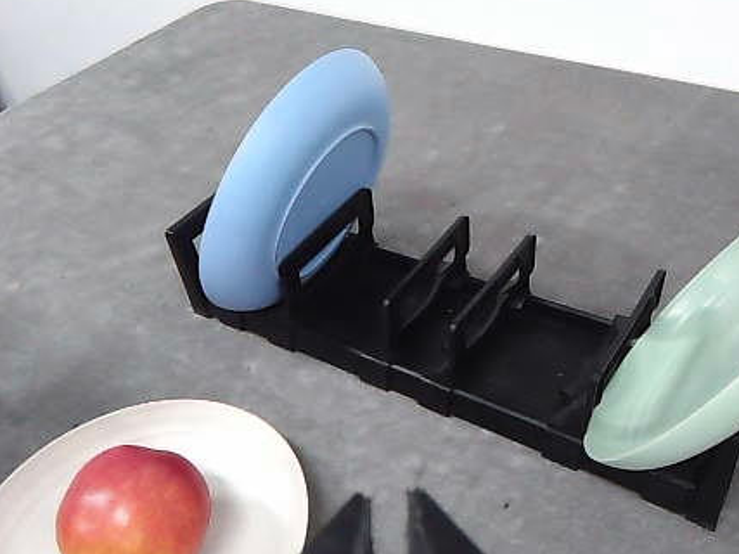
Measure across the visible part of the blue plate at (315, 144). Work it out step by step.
Physical span ≈ 18.3 cm
Opposite edges: (202, 288), (379, 73)
Span in pixels = √((379 - 202)² + (288 - 73)²) = 278 px
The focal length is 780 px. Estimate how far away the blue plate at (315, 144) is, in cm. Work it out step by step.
Depth = focal length × physical span / span in pixels = 780 × 18.3 / 278 = 51.3 cm
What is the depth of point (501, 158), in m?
0.727
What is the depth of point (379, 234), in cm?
66.4
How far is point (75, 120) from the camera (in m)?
0.878
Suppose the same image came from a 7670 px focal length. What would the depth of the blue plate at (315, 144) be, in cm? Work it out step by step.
Depth = focal length × physical span / span in pixels = 7670 × 18.3 / 278 = 504.9 cm
